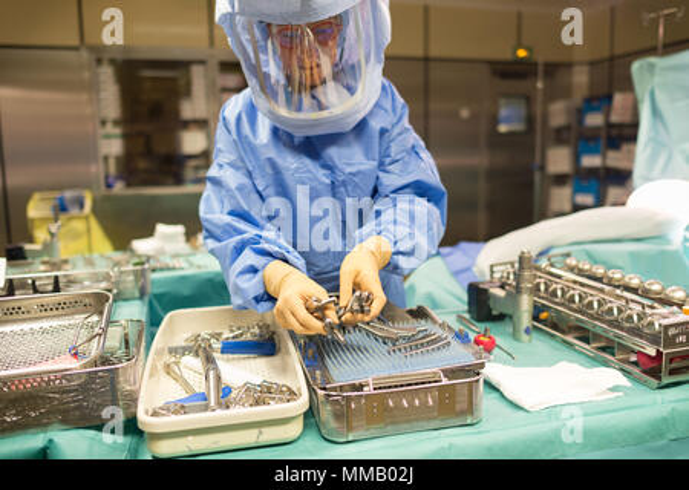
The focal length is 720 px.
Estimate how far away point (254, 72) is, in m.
1.460
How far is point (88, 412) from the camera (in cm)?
119.0
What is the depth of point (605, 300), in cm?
149.4
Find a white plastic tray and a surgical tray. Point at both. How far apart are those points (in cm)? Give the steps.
White plastic tray: at (221, 420), depth ≈ 112.2 cm
Surgical tray: at (394, 386), depth ≈ 118.7 cm
Offset in the image plane ≈ 27.6 cm
Depth offset = 118.7 − 112.2 = 6.5 cm
Straight-line distance = √(offset in the image plane² + depth offset²) = √(27.6² + 6.5²) = 28.4 cm
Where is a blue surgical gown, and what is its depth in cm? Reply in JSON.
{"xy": [319, 196], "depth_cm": 154.6}
